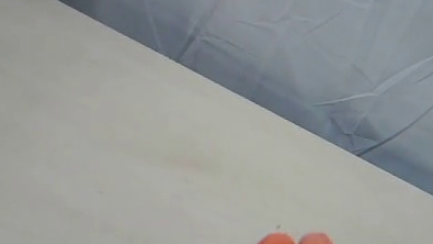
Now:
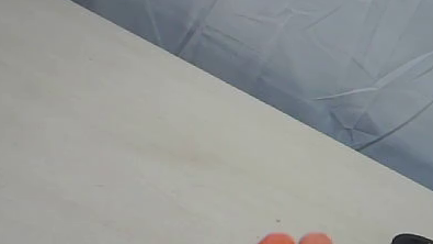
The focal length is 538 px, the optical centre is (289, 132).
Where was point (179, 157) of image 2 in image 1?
[179, 163]
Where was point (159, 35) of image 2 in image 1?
[159, 41]
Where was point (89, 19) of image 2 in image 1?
[89, 25]
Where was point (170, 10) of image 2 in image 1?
[170, 16]
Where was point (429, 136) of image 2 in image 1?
[429, 141]
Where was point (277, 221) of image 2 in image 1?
[278, 227]
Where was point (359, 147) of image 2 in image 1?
[359, 153]
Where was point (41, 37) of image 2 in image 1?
[41, 44]
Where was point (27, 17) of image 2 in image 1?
[28, 23]
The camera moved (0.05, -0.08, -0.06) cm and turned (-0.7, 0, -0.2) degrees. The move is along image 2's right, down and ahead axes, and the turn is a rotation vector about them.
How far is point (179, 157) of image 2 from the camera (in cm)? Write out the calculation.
In image 1: (179, 163)
Lens distortion: small
Without the rotation = (179, 163) rotated by (0.7, 0, 0.2) degrees = (179, 156)
Parallax in y = 156 - 157 = -1 px, too small to triangulate
Estimated depth ≈ 49.3 cm
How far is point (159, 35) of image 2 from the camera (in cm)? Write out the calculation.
In image 1: (159, 41)
Lens distortion: small
Without the rotation = (159, 41) rotated by (0.7, 0, 0.2) degrees = (159, 34)
Parallax in y = 34 - 35 = -1 px, too small to triangulate
Estimated depth ≈ 72.6 cm
